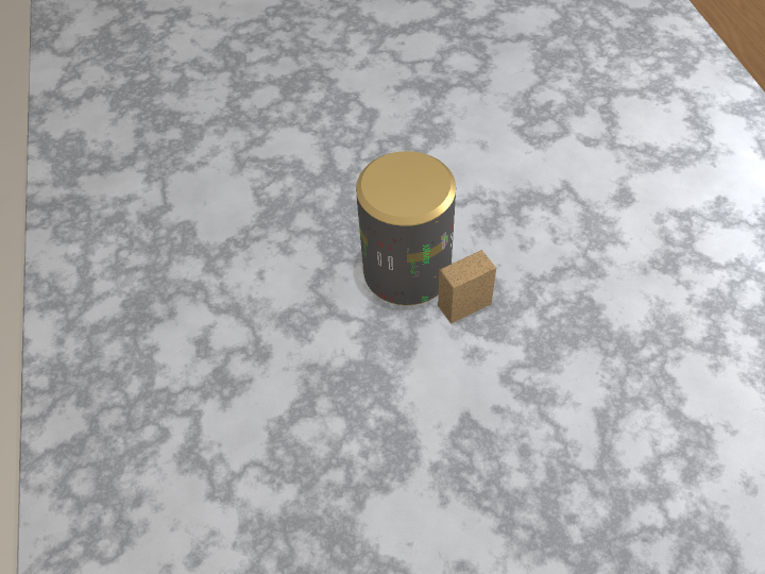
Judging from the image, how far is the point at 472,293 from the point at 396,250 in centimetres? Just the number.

7.5

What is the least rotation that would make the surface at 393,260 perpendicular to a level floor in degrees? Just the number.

0

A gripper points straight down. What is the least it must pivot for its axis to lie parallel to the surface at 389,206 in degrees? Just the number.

90

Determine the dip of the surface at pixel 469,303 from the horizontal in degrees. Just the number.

90

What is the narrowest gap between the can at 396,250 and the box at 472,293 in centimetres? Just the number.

0.6

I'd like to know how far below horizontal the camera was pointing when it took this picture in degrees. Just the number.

54

